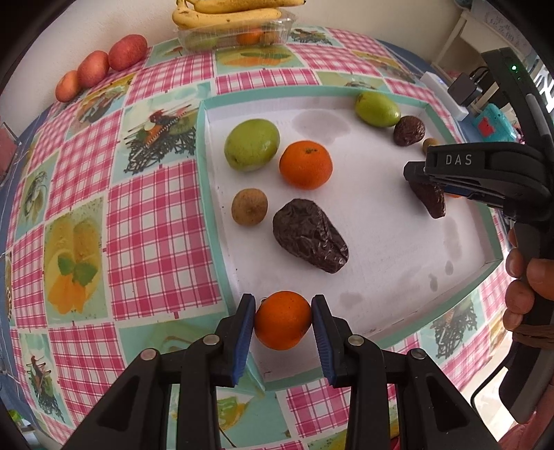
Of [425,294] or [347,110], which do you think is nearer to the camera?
[425,294]

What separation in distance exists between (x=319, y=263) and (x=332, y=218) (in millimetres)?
45

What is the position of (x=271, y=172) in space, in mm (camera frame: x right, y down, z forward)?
(-8, -57, 165)

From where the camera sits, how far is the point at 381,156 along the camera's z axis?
185mm

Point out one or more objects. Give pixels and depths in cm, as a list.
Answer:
- white tray (381, 222): 16.6 cm
- checked tablecloth (156, 225): 14.9 cm
- dark avocado (309, 240): 12.6 cm
- orange (283, 324): 10.4 cm
- small brown round fruit (249, 207): 13.5 cm
- green fruit (252, 144): 13.5 cm

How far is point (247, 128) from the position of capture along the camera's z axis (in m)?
0.136

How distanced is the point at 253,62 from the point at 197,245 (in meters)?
0.249

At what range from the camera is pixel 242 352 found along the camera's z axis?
0.262 ft

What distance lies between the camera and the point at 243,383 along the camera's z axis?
0.416 feet

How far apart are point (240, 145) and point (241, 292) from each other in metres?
0.101

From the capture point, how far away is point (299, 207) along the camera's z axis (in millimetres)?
128

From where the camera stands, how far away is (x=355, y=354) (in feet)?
0.229

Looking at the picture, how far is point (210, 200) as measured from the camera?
134 millimetres

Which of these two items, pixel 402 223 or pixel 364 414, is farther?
pixel 402 223

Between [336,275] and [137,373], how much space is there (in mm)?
137

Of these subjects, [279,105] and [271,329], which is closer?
[271,329]

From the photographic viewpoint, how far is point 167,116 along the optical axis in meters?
0.176

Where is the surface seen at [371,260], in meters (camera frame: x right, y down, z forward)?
(0.071, 0.013, 0.157)
